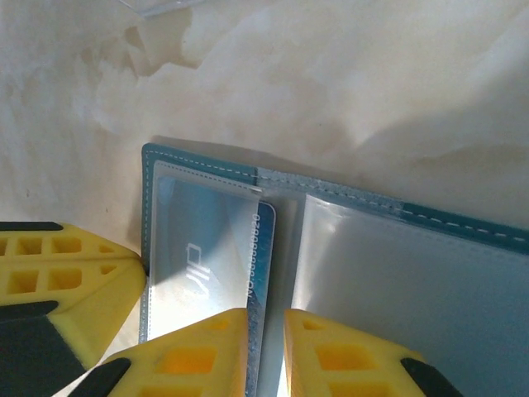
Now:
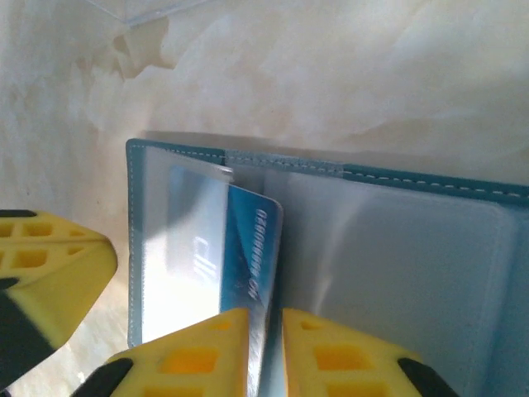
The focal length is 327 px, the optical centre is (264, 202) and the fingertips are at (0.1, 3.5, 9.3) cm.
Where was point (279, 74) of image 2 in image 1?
[331, 81]
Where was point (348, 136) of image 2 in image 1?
[416, 159]
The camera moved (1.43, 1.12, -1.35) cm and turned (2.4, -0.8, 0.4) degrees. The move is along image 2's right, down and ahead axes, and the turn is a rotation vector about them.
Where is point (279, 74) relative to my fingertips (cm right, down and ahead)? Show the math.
Same point in image 1: (331, 81)
Lens distortion: small
Without the rotation = (331, 81) rotated by (-2.4, 0.8, -0.4) degrees = (334, 96)
Shift in x = 334 − 279 = 55 px
Pixels from centre = 334 − 264 = 70 px
Depth = (focal length × move right − pixels from centre × move ahead) ÷ shift = (327 × 1.43 − 70 × (-1.35)) ÷ 55 = (467.61 − (-94.5)) ÷ 55 = 562.11 ÷ 55 = 10.2 cm
Right of the camera = (x − centre x) × depth ÷ focal length = (279 − 264) × 10.2 ÷ 327 = 0.5 cm
Down from the camera = (y − centre y) × depth ÷ focal length = (74 − 202) × 10.2 ÷ 327 = -4.0 cm
Offset = (right, down, depth) − fingertips = (0.5, -4.0, 10.2) − (0.1, 3.5, 9.3) = (0.4, -7.5, 0.9) cm
Is that point where the fingertips would close? no
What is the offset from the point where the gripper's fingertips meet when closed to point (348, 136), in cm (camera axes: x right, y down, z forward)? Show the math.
Same point in image 1: (416, 159)
Lens distortion: small
Without the rotation = (416, 159) rotated by (-2.4, 0.8, -0.4) degrees = (421, 172)
Shift in x = 421 − 348 = 73 px
Pixels from centre = 421 − 264 = 157 px
Depth = (focal length × move right − pixels from centre × move ahead) ÷ shift = (327 × 1.43 − 157 × (-1.35)) ÷ 73 = (467.61 − (-211.95)) ÷ 73 = 679.56 ÷ 73 = 9.3 cm
Right of the camera = (x − centre x) × depth ÷ focal length = (348 − 264) × 9.3 ÷ 327 = 2.4 cm
Down from the camera = (y − centre y) × depth ÷ focal length = (136 − 202) × 9.3 ÷ 327 = -1.9 cm
Offset = (right, down, depth) − fingertips = (2.4, -1.9, 9.3) − (0.1, 3.5, 9.3) = (2.3, -5.4, 0.0) cm
Is that point where the fingertips would close? no
